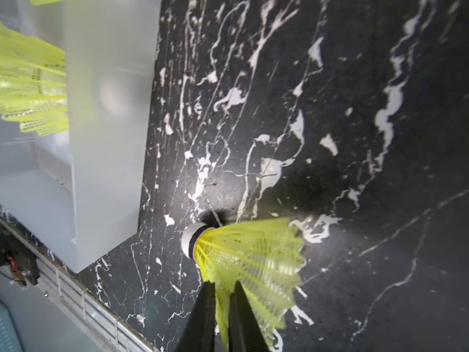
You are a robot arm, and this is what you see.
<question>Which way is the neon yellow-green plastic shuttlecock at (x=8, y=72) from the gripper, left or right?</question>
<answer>Left.</answer>
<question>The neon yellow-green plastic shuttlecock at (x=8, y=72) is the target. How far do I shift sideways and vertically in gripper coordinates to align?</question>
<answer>13.1 centimetres to the left, 8.8 centimetres up.</answer>
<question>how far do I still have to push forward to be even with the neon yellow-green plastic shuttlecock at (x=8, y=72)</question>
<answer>7.0 centimetres.</answer>
